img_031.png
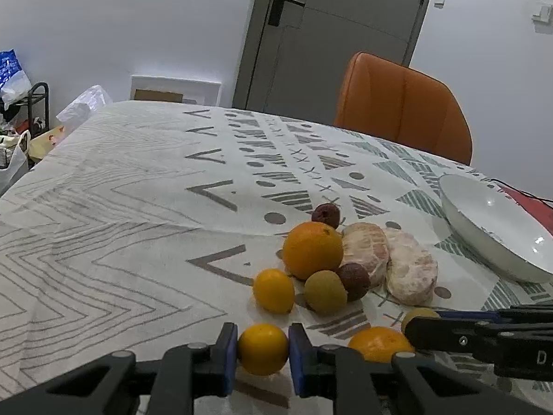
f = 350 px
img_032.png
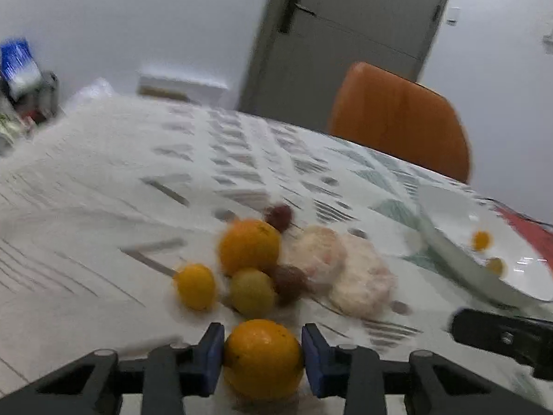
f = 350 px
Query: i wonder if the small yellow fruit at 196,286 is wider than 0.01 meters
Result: Yep
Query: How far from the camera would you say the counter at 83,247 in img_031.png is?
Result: Looks like 0.207 meters.
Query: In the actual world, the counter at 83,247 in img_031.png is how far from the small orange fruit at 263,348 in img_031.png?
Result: I'd say 0.147 meters.
